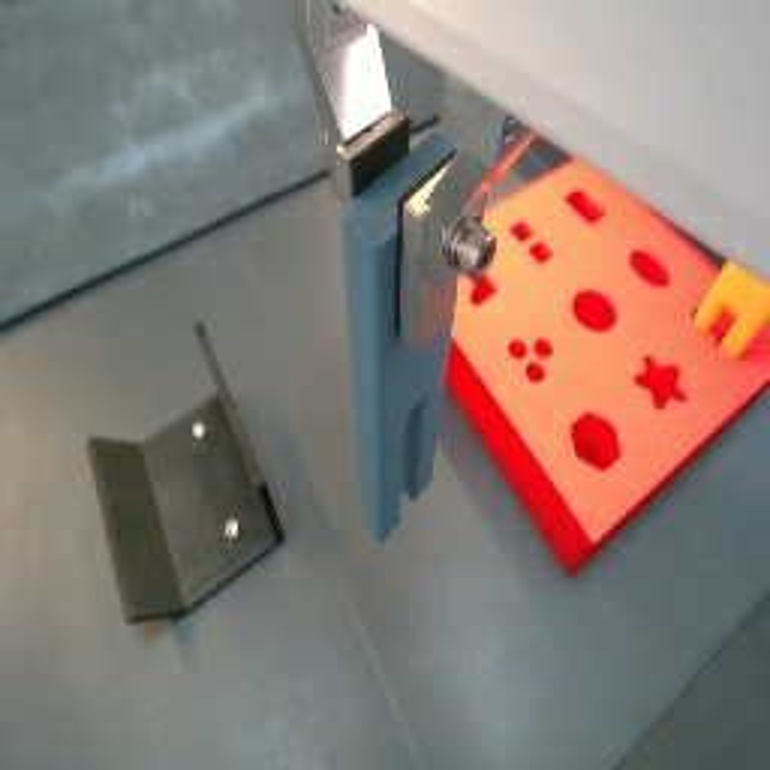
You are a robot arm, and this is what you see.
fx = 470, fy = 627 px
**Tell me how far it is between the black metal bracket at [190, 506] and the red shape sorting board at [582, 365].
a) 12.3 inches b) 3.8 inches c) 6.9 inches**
a

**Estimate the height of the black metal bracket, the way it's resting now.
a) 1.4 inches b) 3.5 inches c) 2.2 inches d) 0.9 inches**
c

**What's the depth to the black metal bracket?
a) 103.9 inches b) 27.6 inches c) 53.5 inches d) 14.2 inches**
d

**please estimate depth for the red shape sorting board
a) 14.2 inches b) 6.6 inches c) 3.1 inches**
a

